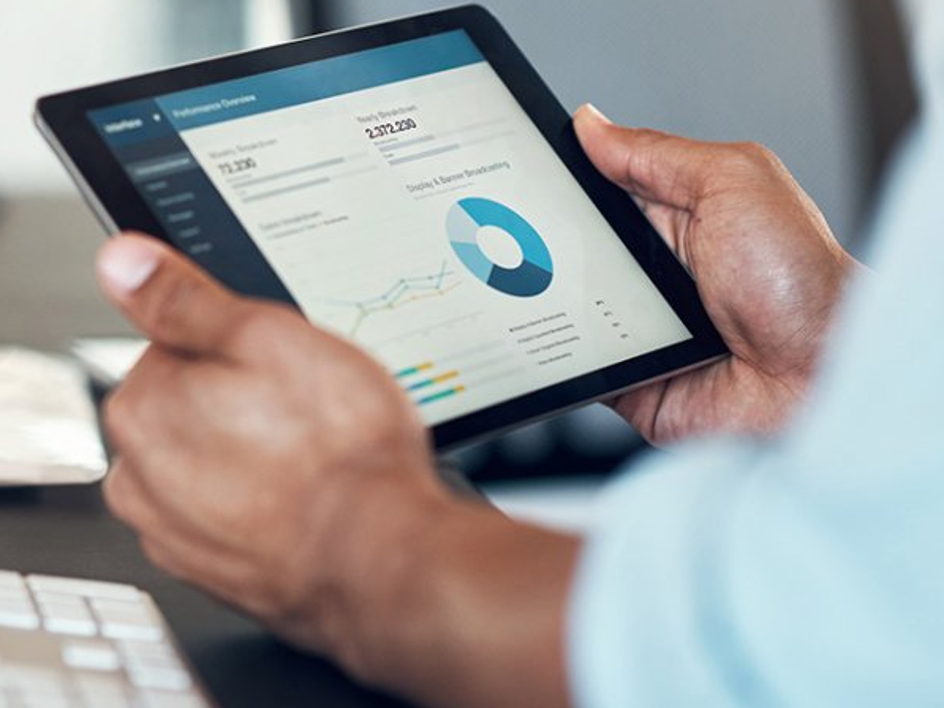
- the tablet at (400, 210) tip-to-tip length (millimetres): 257
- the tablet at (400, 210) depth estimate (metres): 0.934
